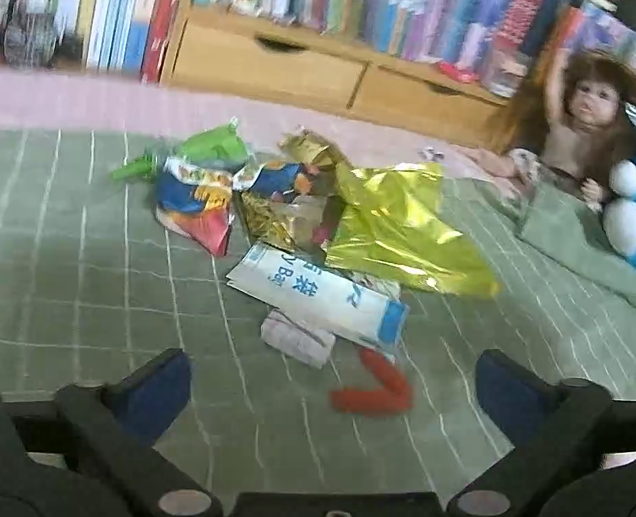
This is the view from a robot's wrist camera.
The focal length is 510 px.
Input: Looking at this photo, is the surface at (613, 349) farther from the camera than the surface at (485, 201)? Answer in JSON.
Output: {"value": false}
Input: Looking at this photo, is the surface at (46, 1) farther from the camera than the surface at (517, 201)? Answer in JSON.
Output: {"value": false}
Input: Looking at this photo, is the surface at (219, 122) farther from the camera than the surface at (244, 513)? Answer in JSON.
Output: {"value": true}
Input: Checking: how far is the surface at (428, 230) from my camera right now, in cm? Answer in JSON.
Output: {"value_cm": 39.2}
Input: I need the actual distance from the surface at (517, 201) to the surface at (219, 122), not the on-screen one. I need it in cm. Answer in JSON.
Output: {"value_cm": 35.3}
